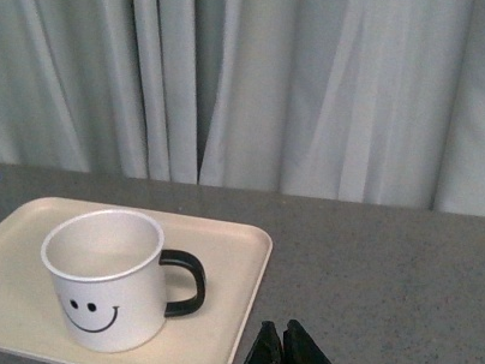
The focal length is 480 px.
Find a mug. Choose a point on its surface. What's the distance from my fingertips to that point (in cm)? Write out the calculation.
Where the fingertips would meet: pixel (280, 335), depth: about 10.0 cm
Mug: pixel (105, 257), depth: about 43.5 cm
Forward = object depth - fingertip depth = 43.5 - 10.0 = 33.5 cm
Right of the fingertips: about -13.3 cm
Down from the fingertips: about 0.4 cm
Distance = sqrt(forward^2 + right^2 + down^2) = sqrt(33.5^2 + (-13.3)^2 + 0.4^2) = 36.0 cm
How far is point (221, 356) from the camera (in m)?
0.393
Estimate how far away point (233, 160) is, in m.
0.628
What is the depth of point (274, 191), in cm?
64.0
